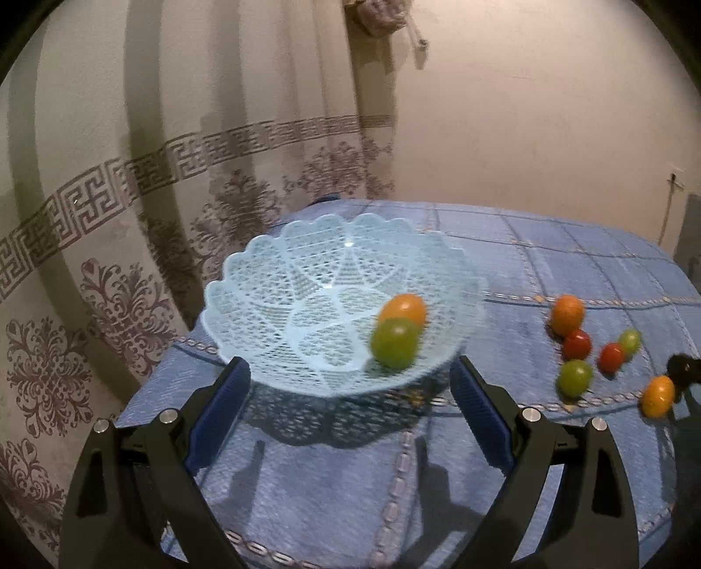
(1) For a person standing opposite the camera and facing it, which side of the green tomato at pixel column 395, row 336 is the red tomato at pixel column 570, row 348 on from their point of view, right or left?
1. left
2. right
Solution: 1. left
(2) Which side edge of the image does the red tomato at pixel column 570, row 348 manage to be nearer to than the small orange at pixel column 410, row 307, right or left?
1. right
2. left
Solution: 1. right
